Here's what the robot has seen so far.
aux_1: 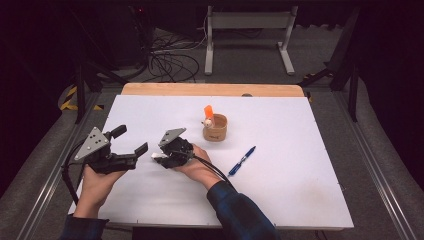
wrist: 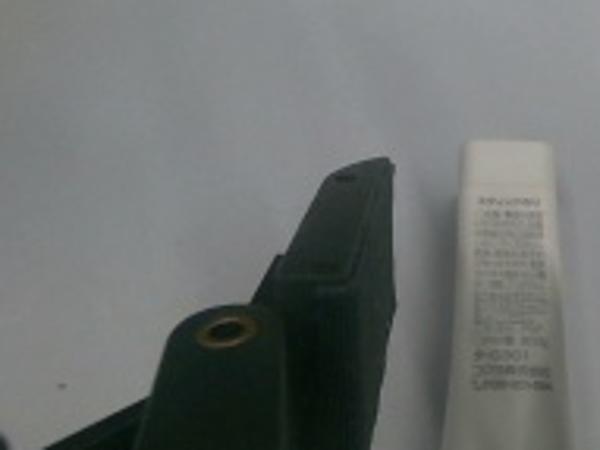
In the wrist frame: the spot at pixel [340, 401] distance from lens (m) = 0.07
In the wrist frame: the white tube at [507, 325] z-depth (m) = 0.11
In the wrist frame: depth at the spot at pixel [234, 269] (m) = 0.15
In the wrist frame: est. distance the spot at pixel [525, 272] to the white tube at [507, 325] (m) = 0.01
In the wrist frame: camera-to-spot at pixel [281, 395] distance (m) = 0.06
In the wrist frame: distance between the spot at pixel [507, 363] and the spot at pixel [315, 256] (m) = 0.05
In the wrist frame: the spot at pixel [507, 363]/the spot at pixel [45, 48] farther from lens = spot at pixel [45, 48]
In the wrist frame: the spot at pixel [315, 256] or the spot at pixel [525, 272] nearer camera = spot at pixel [315, 256]
